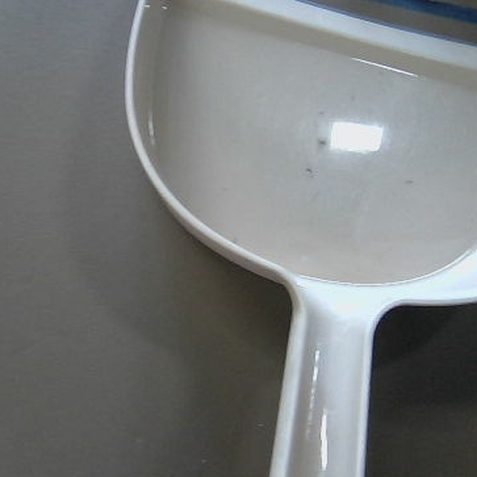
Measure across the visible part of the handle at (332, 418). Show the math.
Physical span ≈ 3.1 cm
Edges: (279, 411), (367, 423)
Apparent span = sqrt((367 - 279)^2 + (423 - 411)^2) = 89 px
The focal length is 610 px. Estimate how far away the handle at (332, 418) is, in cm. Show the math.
Distance = focal length * physical span / apparent span = 610 * 3.1 / 89 = 21.2 cm
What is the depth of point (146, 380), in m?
0.285
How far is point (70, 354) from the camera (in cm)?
28.6
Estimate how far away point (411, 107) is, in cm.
32.5
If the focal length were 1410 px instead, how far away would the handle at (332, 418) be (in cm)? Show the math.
Distance = focal length * physical span / apparent span = 1410 * 3.1 / 89 = 49.1 cm
